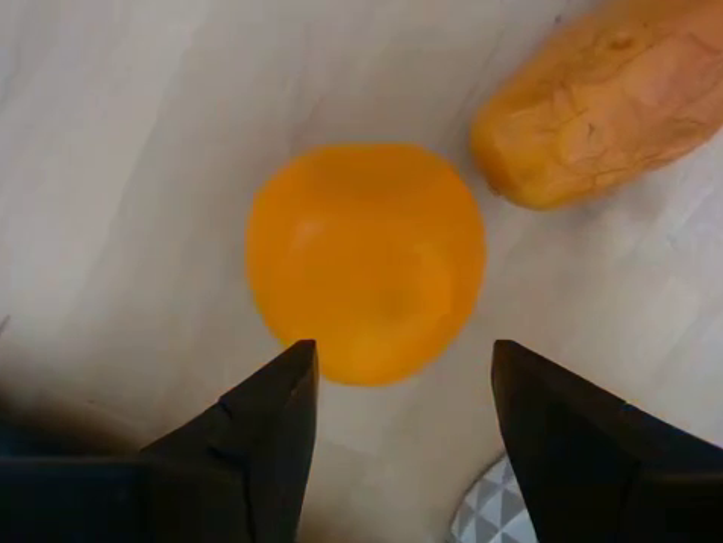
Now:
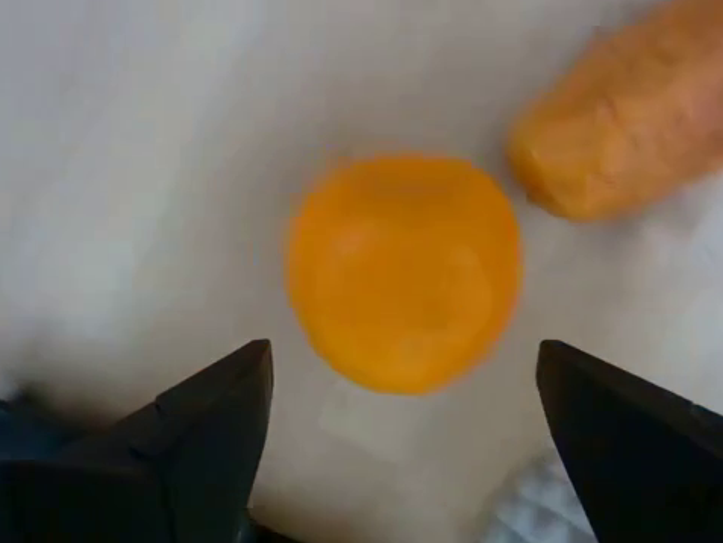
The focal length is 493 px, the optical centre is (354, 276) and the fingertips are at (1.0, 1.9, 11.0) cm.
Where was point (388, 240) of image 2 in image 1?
[347, 230]
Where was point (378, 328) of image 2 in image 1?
[338, 320]
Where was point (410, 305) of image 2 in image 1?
[370, 296]
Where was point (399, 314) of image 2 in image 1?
[359, 306]
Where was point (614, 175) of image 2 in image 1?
[574, 163]
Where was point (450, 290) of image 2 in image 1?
[409, 280]
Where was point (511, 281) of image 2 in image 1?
[470, 270]
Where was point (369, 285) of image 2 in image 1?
[327, 278]
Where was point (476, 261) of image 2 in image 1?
[437, 249]
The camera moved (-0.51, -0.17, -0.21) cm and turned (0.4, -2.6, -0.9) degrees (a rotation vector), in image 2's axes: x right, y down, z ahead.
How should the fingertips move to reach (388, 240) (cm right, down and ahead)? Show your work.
In image 1: (347, 230)
Lens distortion: small
Without the rotation = (347, 230) rotated by (-0.4, 2.6, 0.9) degrees = (370, 234)
Disparity in x = 370 − 388 = -18 px
Pixels from centre = 370 − 354 = 16 px
Depth = (focal length × move right − pixels from centre × move ahead) ÷ disparity = (493 × (-0.51) − 16 × (-0.21)) ÷ (-18) = (-251.43 − (-3.36)) ÷ (-18) = -248.07 ÷ (-18) = 13.8 cm
Right of the camera = (x − centre x) × depth ÷ focal length = (388 − 354) × 13.8 ÷ 493 = 1.0 cm
Down from the camera = (y − centre y) × depth ÷ focal length = (240 − 276) × 13.8 ÷ 493 = -1.0 cm
Offset = (right, down, depth) − fingertips = (1.0, -1.0, 13.8) − (1.0, 1.9, 11.0) = (0.0, -2.9, 2.8) cm
Is that point where the fingertips would close? no
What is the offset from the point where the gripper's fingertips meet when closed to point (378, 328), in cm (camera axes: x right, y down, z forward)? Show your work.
In image 1: (338, 320)
Lens distortion: small
Without the rotation = (338, 320) rotated by (-0.4, 2.6, 0.9) degrees = (360, 323)
Disparity in x = 360 − 378 = -18 px
Pixels from centre = 360 − 354 = 6 px
Depth = (focal length × move right − pixels from centre × move ahead) ÷ disparity = (493 × (-0.51) − 6 × (-0.21)) ÷ (-18) = (-251.43 − (-1.26)) ÷ (-18) = -250.17 ÷ (-18) = 13.9 cm
Right of the camera = (x − centre x) × depth ÷ focal length = (378 − 354) × 13.9 ÷ 493 = 0.7 cm
Down from the camera = (y − centre y) × depth ÷ focal length = (328 − 276) × 13.9 ÷ 493 = 1.5 cm
Offset = (right, down, depth) − fingertips = (0.7, 1.5, 13.9) − (1.0, 1.9, 11.0) = (-0.3, -0.4, 2.9) cm
Is that point where the fingertips would close? no
